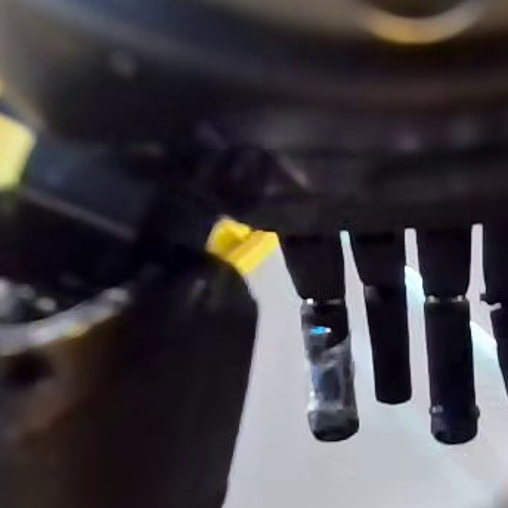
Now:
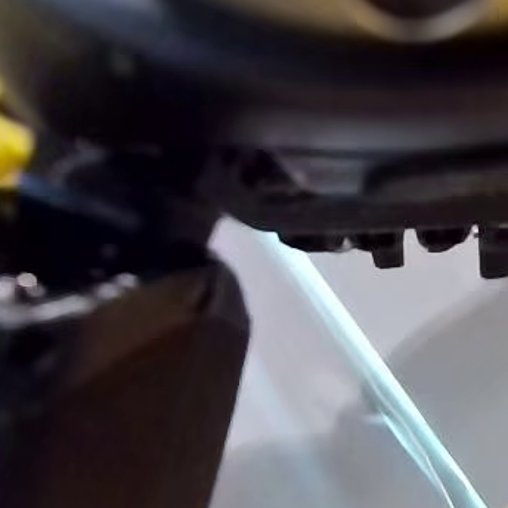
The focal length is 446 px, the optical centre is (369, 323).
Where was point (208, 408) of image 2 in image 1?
on the gripper
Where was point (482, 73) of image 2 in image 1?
on the gripper
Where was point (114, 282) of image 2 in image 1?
on the gripper
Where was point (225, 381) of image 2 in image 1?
on the gripper
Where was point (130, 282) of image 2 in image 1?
on the gripper
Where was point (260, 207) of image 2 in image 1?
on the gripper
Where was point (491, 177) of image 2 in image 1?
on the gripper
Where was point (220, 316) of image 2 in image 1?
on the gripper
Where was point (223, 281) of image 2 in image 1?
on the gripper
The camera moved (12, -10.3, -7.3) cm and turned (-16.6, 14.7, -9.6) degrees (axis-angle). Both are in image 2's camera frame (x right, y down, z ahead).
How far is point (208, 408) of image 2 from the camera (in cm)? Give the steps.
Match in image 1: it moves with the camera, so can't triangulate
Depth ≈ 7.3 cm
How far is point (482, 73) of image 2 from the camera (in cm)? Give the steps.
Match in image 1: it moves with the camera, so can't triangulate
Depth ≈ 4.6 cm
